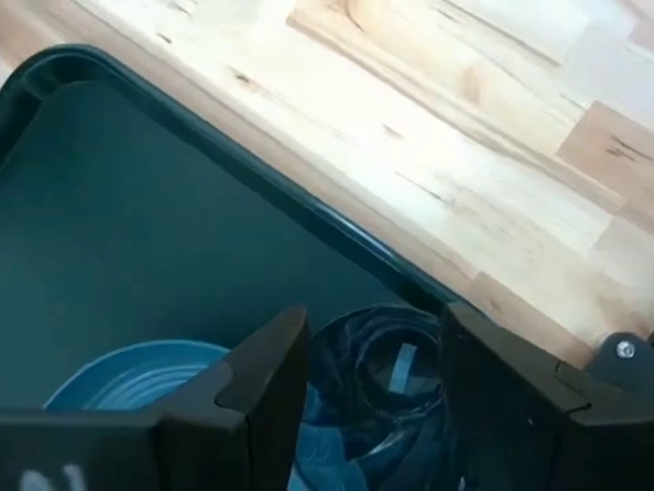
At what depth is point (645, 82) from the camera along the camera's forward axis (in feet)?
0.920

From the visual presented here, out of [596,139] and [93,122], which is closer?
[596,139]

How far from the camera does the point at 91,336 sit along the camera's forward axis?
0.339 m

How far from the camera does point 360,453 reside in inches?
10.68

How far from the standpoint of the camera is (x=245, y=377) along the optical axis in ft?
0.227

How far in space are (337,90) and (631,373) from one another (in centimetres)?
25.7

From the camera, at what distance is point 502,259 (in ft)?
0.945

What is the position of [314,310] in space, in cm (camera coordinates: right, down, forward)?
(-0.9, 4.5, 30.5)

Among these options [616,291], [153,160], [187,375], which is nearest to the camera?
[616,291]

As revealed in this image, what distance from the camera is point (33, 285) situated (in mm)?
354

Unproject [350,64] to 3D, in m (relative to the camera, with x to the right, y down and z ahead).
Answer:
(0.017, -0.131, 0.323)

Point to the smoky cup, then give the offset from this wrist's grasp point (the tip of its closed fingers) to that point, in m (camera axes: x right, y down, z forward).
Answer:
(384, 375), offset (0.026, 0.066, 0.179)

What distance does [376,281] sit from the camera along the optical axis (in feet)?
0.976

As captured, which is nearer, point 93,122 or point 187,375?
point 187,375

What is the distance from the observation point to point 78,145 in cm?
35.9

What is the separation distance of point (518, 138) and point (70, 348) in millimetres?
363

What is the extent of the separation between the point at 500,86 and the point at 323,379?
9.08 inches

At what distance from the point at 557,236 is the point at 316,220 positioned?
15.6cm
